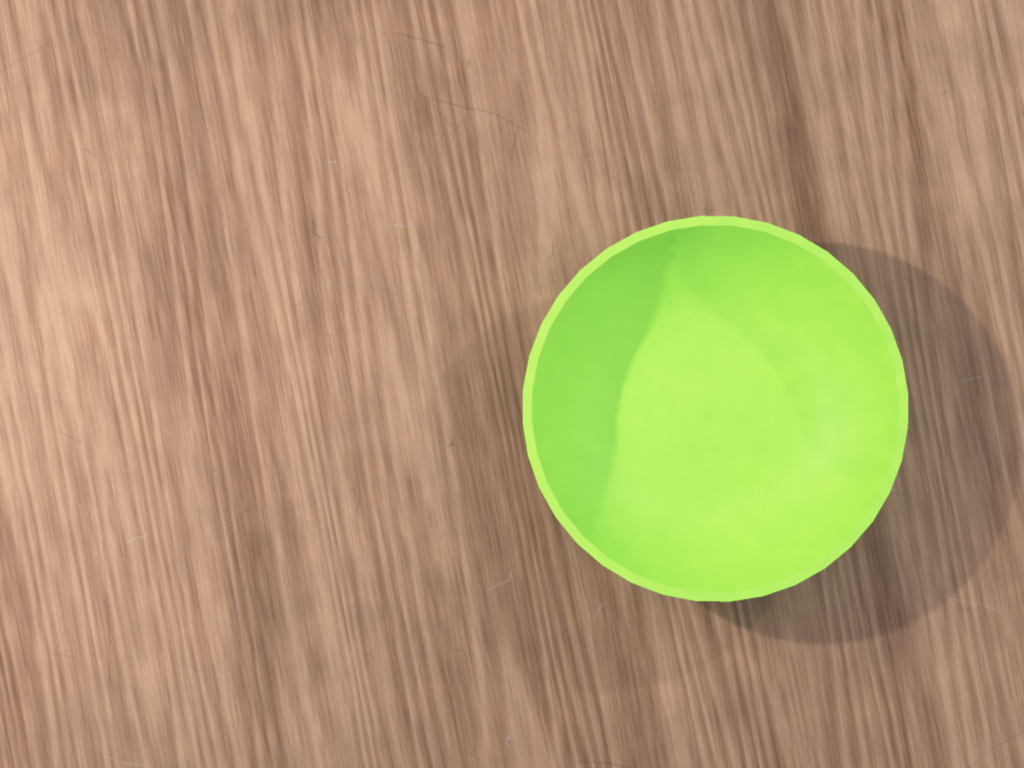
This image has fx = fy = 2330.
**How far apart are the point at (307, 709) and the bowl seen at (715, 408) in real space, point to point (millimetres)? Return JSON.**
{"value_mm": 173}

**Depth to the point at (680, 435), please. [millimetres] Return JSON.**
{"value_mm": 793}

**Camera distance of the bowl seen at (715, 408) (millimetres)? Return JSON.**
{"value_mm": 793}

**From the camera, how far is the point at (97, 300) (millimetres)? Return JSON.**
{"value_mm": 798}

